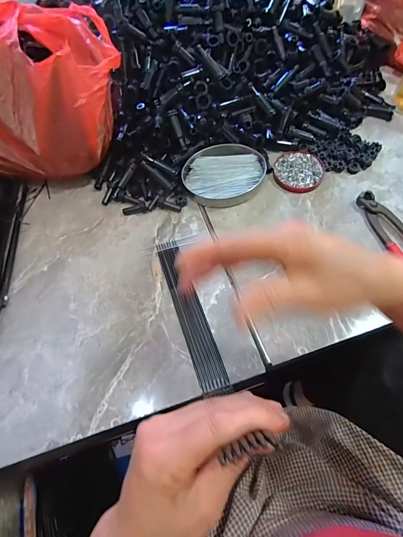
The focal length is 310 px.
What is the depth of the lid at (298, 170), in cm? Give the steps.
Opposite edges: (272, 171), (324, 171)
Actual size ~ 8.8 cm
Size in pixels = 324 - 272 = 52 px
Depth = focal length * actual size / size in pixels = 310 * 8.8 / 52 = 52.5 cm
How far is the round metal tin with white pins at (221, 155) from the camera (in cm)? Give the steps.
Opposite edges: (181, 175), (265, 175)
Actual size ~ 14.2 cm
Size in pixels = 265 - 181 = 84 px
Depth = focal length * actual size / size in pixels = 310 * 14.2 / 84 = 52.4 cm
